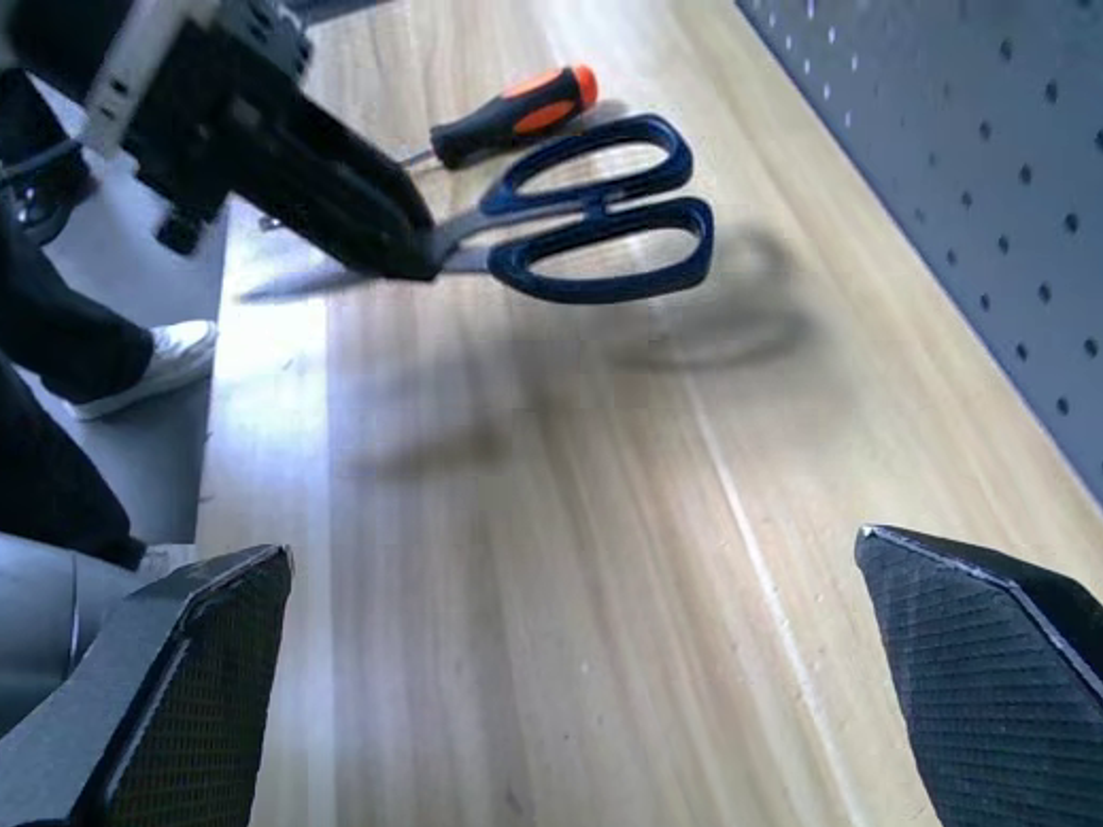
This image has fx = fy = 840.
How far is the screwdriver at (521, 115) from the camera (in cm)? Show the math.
Real size ≈ 8.5 cm
Edges: (436, 158), (594, 79)
Apparent size = √((594 − 436)² + (158 − 79)²) = 177 px
Distance = focal length × real size ÷ apparent size = 840 × 8.5 ÷ 177 = 40.3 cm
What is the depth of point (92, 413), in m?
1.319
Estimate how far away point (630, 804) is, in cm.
21.9
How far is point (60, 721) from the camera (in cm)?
6.5
